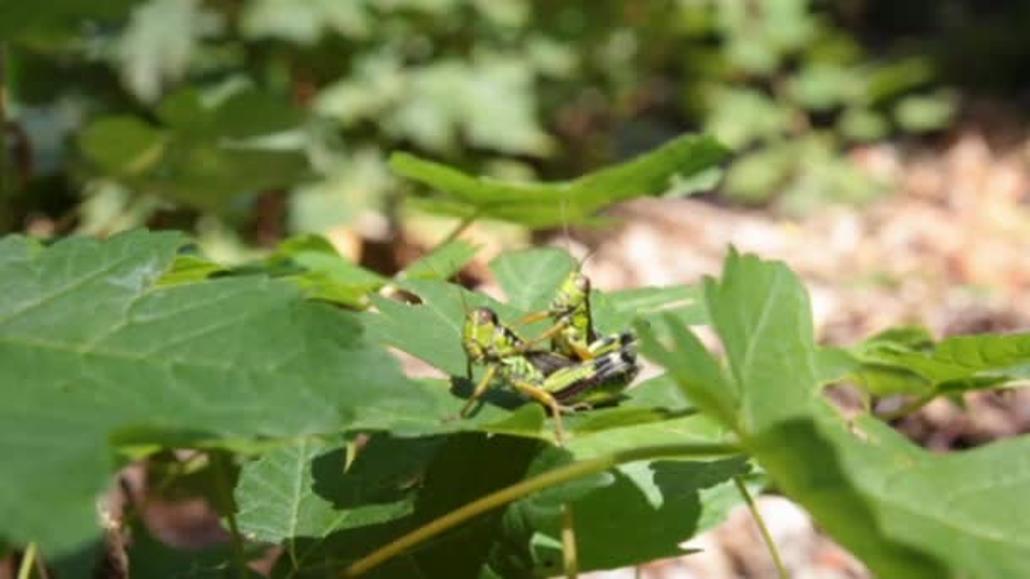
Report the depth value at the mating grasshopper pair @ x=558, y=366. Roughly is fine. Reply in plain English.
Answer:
That's 28 cm.
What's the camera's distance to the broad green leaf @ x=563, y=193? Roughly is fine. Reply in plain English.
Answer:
36 cm.
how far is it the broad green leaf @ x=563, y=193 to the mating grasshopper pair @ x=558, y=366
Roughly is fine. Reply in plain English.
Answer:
The distance is about 8 cm.
